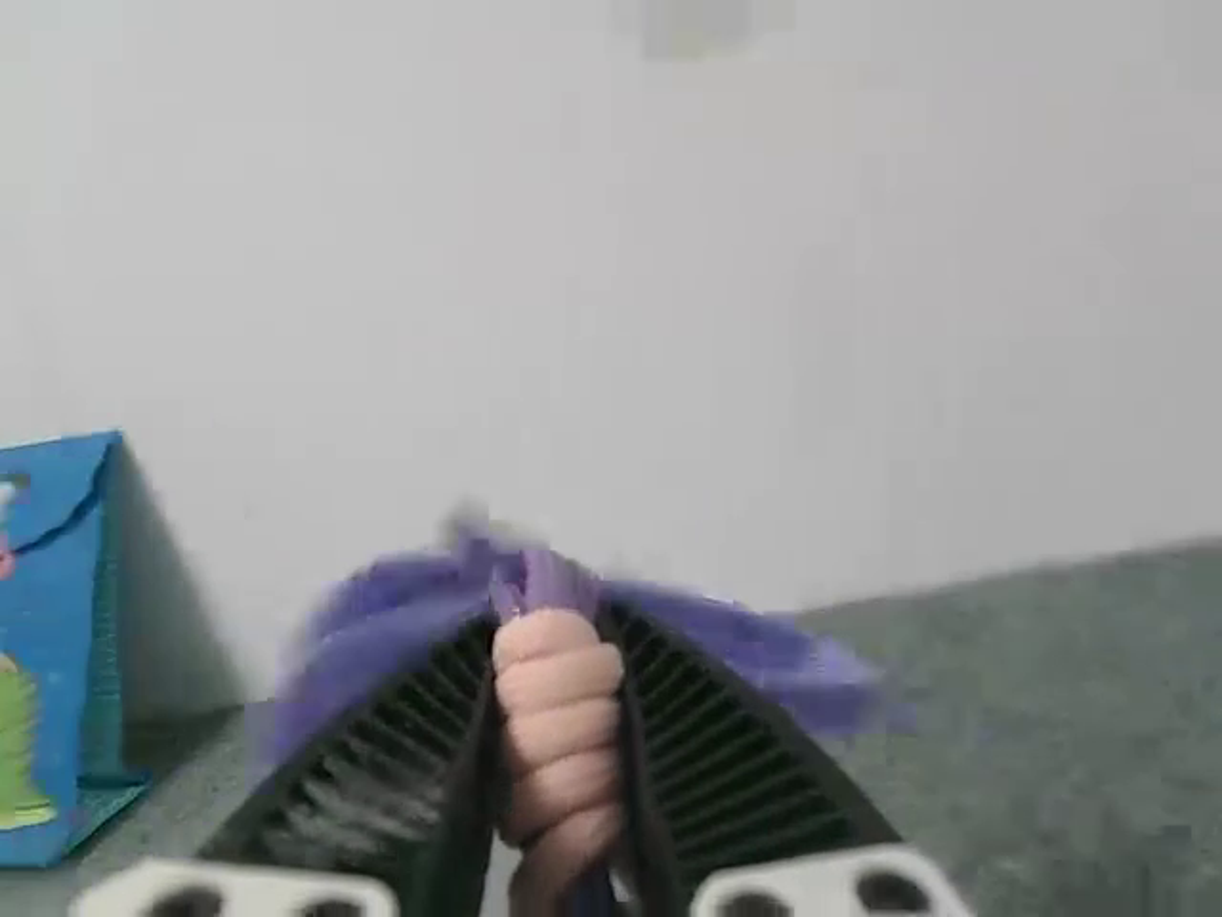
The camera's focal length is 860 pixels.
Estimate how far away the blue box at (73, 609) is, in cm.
52.3
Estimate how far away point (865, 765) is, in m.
0.399
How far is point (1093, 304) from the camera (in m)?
0.420
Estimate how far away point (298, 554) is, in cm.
56.1
